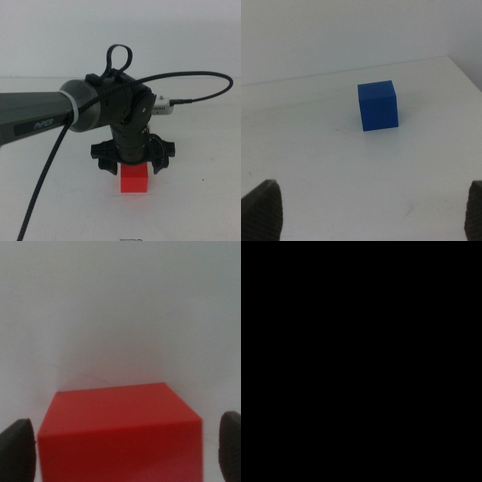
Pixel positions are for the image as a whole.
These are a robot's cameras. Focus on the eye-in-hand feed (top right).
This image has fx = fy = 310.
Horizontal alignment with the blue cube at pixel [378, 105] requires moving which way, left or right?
right
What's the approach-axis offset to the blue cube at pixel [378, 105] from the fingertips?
0.294 meters
